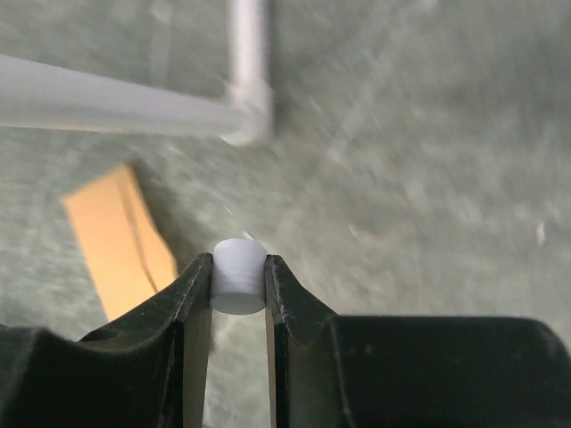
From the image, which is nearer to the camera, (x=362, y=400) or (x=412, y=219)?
(x=362, y=400)

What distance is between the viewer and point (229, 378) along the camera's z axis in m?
0.395

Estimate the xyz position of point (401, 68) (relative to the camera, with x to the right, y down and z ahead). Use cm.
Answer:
(8.6, -10.9, 29.5)

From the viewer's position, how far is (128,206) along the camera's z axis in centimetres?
40.3

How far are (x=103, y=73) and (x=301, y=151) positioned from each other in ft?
0.759

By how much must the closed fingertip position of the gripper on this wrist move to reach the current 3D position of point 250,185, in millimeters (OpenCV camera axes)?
(-16, -44, 204)

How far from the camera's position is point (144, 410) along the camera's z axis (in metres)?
0.059

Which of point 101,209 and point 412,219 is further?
point 101,209

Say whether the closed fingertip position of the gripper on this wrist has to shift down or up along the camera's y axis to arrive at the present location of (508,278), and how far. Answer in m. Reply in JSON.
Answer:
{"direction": "down", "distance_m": 0.029}

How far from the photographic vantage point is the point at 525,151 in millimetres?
277

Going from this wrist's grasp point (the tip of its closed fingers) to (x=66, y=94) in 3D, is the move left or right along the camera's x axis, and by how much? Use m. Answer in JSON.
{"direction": "left", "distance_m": 0.071}

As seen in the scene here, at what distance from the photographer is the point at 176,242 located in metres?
0.391

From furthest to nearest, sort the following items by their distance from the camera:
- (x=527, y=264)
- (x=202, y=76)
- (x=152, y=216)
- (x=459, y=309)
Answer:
(x=152, y=216)
(x=202, y=76)
(x=459, y=309)
(x=527, y=264)

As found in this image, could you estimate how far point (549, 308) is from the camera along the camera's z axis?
0.288m

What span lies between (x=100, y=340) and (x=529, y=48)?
309mm

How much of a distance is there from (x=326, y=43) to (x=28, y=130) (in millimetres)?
368

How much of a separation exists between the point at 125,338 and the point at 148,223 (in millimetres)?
311

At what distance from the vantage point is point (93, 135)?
1.339ft

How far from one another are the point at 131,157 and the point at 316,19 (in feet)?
0.741

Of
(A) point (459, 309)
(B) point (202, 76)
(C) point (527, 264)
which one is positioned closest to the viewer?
(C) point (527, 264)

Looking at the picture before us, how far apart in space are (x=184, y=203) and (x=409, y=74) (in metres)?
0.232

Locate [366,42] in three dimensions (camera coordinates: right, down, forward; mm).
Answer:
(61, -132, 300)

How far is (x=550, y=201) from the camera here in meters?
0.277

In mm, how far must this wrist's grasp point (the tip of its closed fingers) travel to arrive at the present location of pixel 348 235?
194

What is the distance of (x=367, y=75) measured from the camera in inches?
11.97

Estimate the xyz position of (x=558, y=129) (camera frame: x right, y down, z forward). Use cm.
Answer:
(18.1, -5.6, 26.9)

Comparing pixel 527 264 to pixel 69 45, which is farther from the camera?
pixel 69 45
